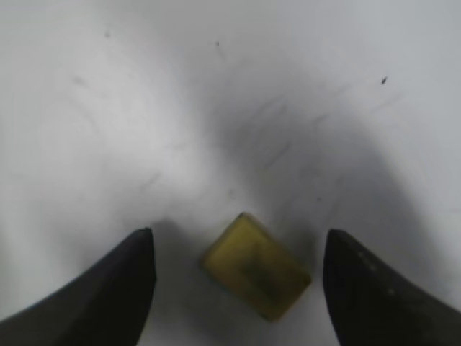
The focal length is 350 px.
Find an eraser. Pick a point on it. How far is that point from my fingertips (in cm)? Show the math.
Where the fingertips would meet: pixel (238, 264), depth ≈ 12.0 cm
Eraser: pixel (256, 267), depth ≈ 11.9 cm
Ahead = object depth - fingertip depth = 11.9 - 12.0 = -0.1 cm
Right of the fingertips ≈ 0.6 cm
Down from the fingertips ≈ 0.1 cm
Distance = sqrt(ahead^2 + right^2 + down^2) = sqrt((-0.1)^2 + 0.6^2 + 0.1^2) = 0.6 cm
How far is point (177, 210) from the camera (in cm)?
12.6
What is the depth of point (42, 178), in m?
0.124
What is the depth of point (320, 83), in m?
0.124
